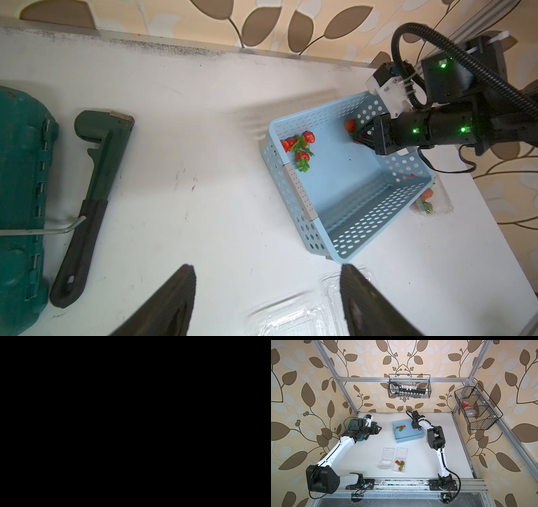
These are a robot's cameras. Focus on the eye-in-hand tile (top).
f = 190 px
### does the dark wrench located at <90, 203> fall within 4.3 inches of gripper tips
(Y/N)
N

